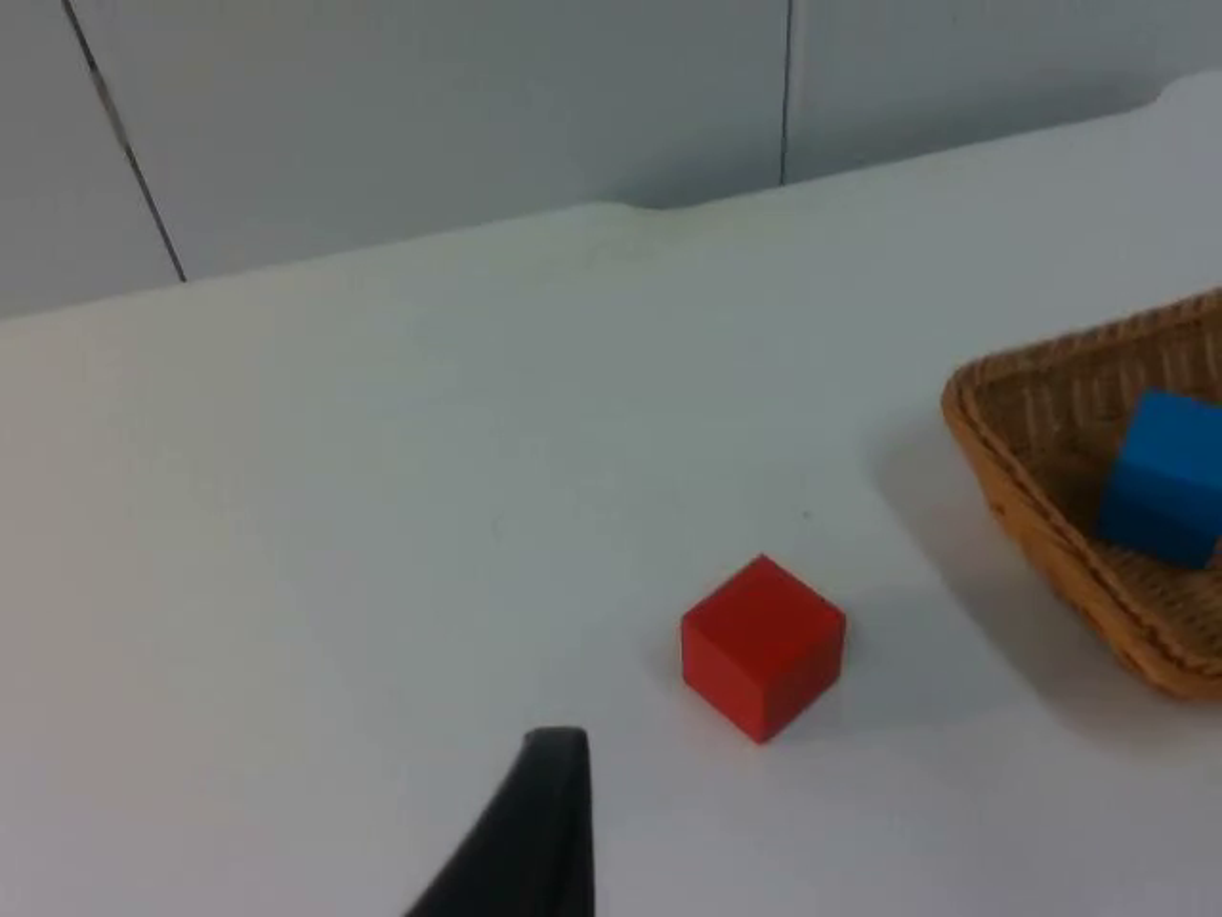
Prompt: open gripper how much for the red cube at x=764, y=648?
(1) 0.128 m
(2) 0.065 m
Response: (2)

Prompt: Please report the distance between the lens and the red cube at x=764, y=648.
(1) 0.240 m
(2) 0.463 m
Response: (2)

